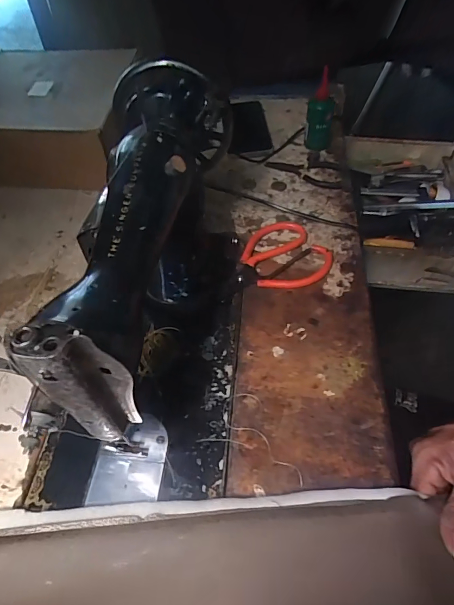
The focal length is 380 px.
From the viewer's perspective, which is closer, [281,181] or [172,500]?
[172,500]

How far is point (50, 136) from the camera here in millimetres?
529

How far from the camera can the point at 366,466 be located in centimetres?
33.9

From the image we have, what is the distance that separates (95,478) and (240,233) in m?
0.345

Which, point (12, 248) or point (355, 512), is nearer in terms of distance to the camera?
point (355, 512)

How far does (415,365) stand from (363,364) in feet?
3.207

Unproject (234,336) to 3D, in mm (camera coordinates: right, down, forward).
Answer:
(8, 39, 430)

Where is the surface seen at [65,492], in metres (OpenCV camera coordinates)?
(-0.144, 0.169, 0.338)

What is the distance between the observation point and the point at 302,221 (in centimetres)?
53.9

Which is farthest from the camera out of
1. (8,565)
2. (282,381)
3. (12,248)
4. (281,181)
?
(281,181)

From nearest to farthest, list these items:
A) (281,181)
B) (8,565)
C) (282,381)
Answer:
(8,565) → (282,381) → (281,181)

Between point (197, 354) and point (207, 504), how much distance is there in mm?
150

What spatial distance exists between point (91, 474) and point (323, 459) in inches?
8.38

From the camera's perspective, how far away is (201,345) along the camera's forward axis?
1.391ft

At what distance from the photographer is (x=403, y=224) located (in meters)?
0.635

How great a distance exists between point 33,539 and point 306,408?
260mm

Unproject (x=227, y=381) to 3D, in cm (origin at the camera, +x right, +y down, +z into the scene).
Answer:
(0.0, 8.3, 39.7)

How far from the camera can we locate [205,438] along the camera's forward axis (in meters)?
0.362

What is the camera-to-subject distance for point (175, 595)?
28.3 cm

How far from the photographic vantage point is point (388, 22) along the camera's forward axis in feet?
2.301

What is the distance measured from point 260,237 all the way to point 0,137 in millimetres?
396

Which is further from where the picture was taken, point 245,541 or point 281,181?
point 281,181

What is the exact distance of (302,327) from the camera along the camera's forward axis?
43.2cm
